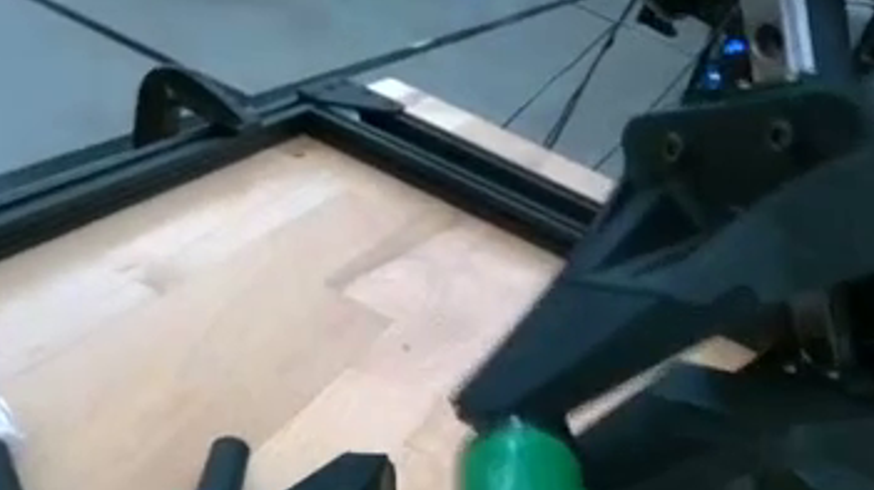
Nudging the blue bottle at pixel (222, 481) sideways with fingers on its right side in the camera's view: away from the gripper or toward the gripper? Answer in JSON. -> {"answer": "away from the gripper"}
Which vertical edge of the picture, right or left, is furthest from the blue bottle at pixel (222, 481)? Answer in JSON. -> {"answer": "right"}
